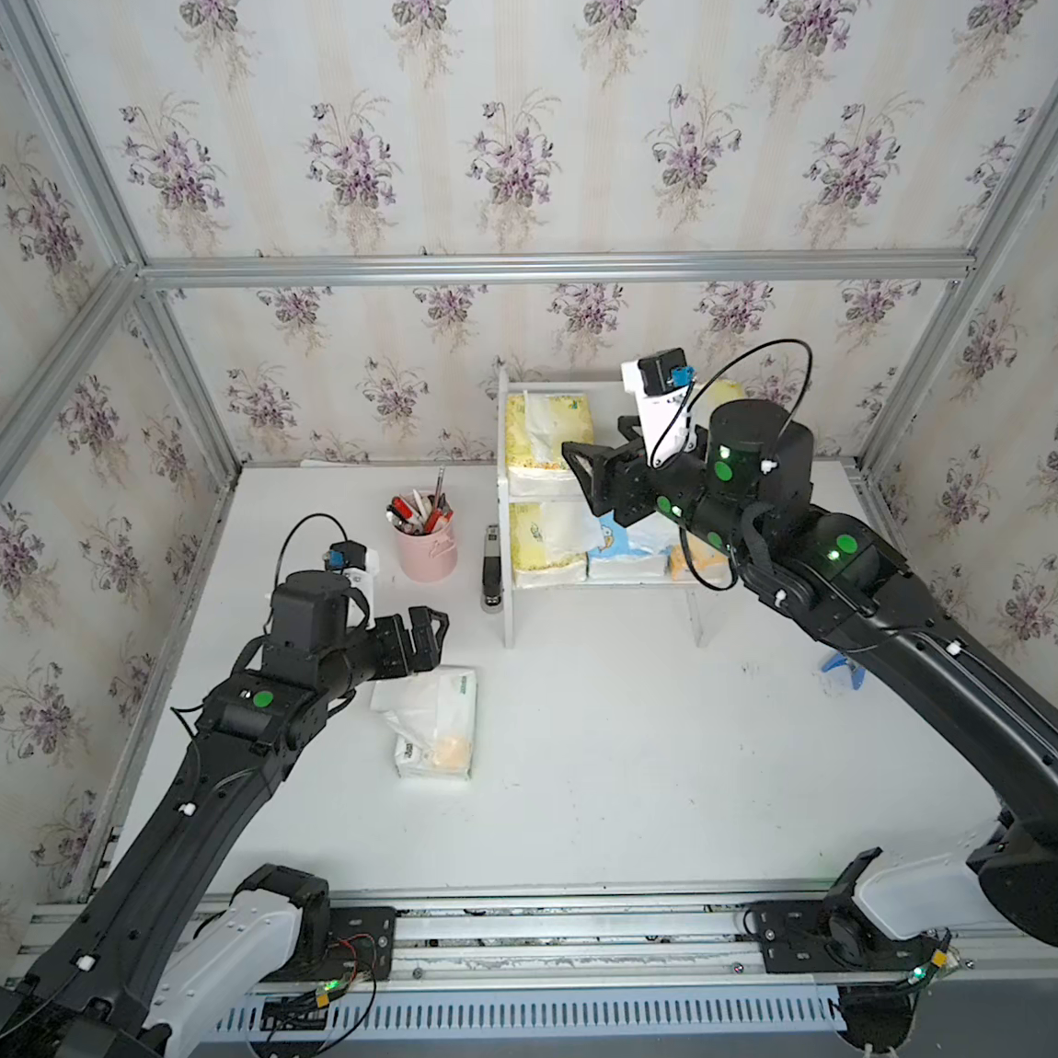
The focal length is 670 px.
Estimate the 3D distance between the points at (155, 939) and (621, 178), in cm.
94.3
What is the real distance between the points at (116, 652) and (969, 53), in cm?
133.1
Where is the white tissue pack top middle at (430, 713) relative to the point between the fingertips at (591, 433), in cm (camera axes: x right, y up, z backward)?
-18.8, -33.2, -21.9
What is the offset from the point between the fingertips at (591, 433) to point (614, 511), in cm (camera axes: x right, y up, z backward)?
1.4, -7.7, 6.7
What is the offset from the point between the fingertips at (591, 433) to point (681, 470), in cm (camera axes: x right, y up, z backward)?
6.5, -4.4, 9.8
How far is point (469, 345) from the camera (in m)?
1.087
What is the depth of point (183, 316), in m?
1.020
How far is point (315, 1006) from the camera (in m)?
0.712
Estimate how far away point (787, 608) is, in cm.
47.4
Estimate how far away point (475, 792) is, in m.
0.861
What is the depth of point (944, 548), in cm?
107.8
